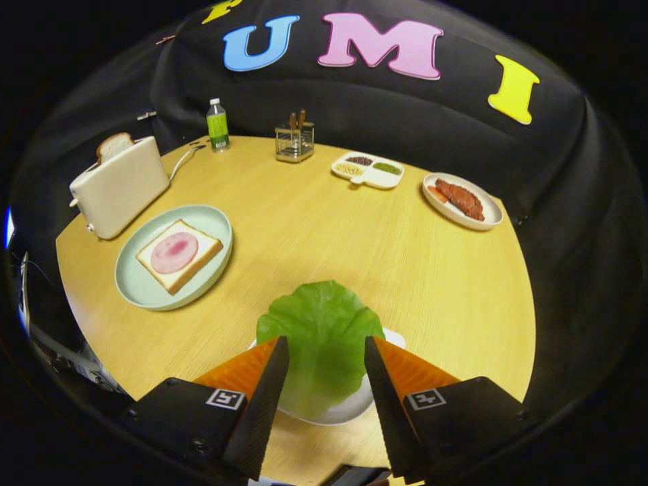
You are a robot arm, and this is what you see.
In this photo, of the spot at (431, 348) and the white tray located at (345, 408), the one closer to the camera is the white tray located at (345, 408).
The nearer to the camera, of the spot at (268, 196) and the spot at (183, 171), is the spot at (268, 196).
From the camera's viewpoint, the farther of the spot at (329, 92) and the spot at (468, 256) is the spot at (329, 92).
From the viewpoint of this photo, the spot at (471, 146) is 49.0 centimetres away.
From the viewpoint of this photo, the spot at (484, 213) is 38.7 centimetres away.
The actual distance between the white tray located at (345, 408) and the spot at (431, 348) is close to 11.5 centimetres.
